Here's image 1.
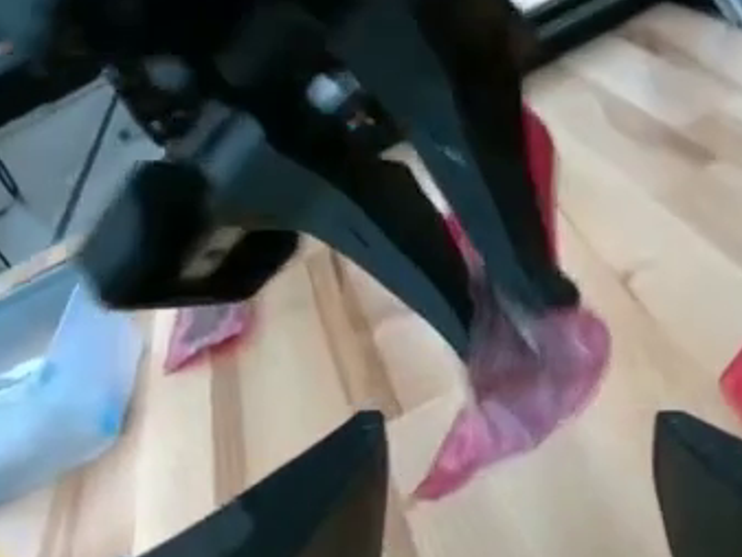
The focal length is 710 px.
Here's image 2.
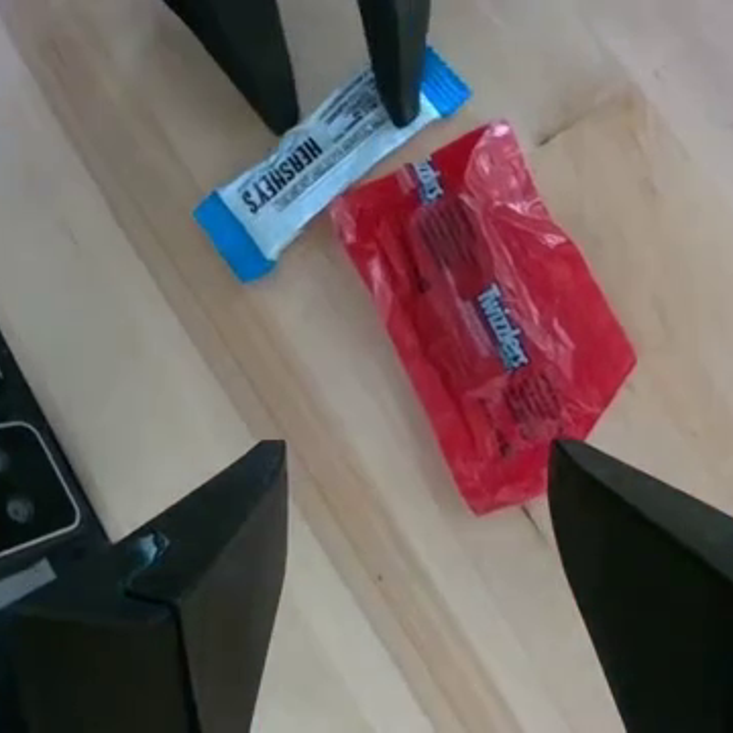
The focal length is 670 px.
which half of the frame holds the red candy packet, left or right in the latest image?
right

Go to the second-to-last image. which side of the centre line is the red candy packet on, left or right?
left

